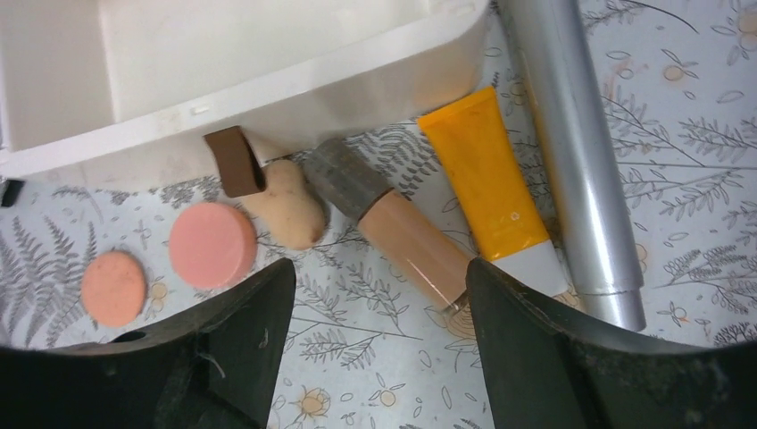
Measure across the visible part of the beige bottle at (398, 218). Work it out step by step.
Physical size ≈ 3.1 cm
Opposite edges: (373, 244), (412, 204)
Apparent size = √((412 − 373)² + (244 − 204)²) = 56 px
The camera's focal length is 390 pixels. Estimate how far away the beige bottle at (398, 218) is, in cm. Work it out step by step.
Depth = focal length × physical size / apparent size = 390 × 3.1 / 56 = 21.6 cm
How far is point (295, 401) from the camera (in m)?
0.24
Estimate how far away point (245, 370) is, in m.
0.10
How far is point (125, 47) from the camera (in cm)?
28.1
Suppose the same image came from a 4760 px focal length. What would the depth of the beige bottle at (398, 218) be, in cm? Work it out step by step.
Depth = focal length × physical size / apparent size = 4760 × 3.1 / 56 = 263.5 cm
